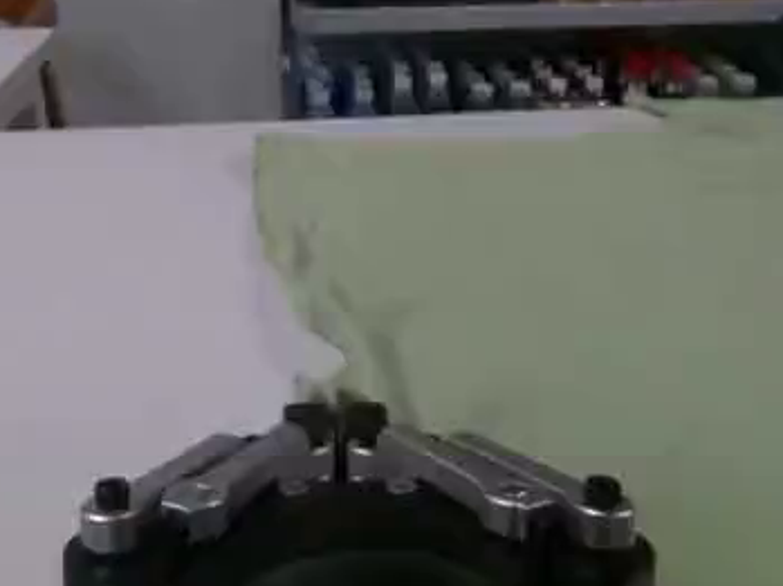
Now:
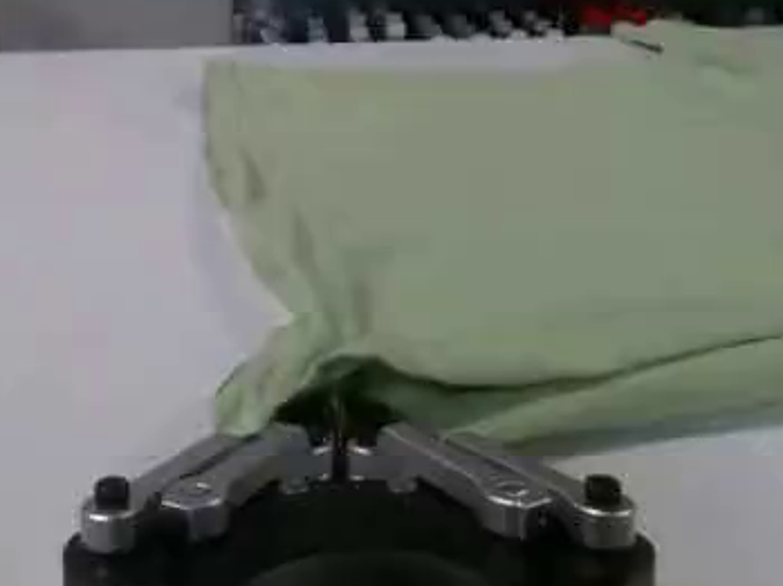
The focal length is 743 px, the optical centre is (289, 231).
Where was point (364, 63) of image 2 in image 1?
[401, 135]
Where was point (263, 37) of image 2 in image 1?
[309, 86]
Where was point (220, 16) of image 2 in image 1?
[269, 66]
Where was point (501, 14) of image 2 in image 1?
[541, 61]
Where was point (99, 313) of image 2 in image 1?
[185, 387]
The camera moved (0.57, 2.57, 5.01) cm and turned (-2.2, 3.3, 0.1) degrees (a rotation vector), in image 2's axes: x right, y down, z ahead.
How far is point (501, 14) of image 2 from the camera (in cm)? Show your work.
Match in image 1: (541, 61)
Lens distortion: small
Corrected for the turn = (541, 61) rotated by (2.2, -3.3, -0.1) degrees = (496, 34)
Shift in y = 34 - 14 = 20 px
Pixels from centre = 34 - 231 = -197 px
Depth = (focal length * move down - pixels from centre * move ahead) / shift = (743 * 2.57 - (-197) * 5.01) / 20 = (1909.51 - (-986.97)) / 20 = 2896.48 / 20 = 144.8 cm
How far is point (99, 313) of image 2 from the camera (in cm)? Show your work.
Match in image 1: (185, 387)
Lens distortion: small
Corrected for the turn = (185, 387) rotated by (2.2, -3.3, -0.1) degrees = (142, 359)
Shift in y = 359 - 313 = 46 px
Pixels from centre = 359 - 231 = 128 px
Depth = (focal length * move down - pixels from centre * move ahead) / shift = (743 * 2.57 - 128 * 5.01) / 46 = (1909.51 - 641.28) / 46 = 1268.23 / 46 = 27.6 cm
